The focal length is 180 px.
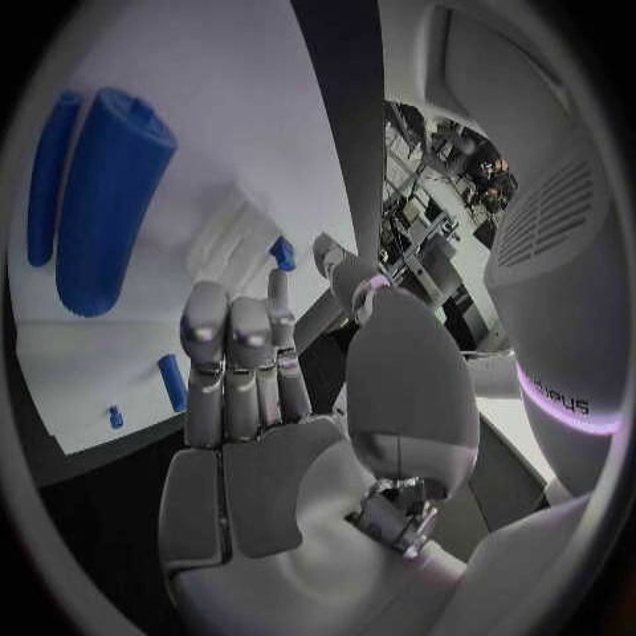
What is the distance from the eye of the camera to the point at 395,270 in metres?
1.17

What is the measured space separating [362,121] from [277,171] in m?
0.08

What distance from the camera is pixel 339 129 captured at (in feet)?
0.34

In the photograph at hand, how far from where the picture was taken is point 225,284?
122mm

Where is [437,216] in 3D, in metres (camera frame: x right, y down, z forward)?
(0.971, -0.622, 1.118)

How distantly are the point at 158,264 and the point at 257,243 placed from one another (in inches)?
2.64

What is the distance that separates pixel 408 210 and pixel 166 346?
4.684 feet

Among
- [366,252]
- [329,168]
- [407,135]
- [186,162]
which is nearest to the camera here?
[186,162]

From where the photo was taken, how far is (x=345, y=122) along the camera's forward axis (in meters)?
0.10

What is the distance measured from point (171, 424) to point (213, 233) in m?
0.39

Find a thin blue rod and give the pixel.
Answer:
[52, 174]

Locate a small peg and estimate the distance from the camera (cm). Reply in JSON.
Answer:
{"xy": [172, 382], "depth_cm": 11.7}

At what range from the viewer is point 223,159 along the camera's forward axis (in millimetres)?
73

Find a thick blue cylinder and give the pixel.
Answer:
[109, 199]

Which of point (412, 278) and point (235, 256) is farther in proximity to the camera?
point (412, 278)

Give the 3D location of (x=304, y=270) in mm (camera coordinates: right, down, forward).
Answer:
(-13, -47, 229)

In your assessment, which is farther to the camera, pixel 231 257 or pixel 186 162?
pixel 231 257

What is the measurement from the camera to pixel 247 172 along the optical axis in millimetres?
89

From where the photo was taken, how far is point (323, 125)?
9.4 centimetres

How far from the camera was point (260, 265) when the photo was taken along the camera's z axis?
0.15 m
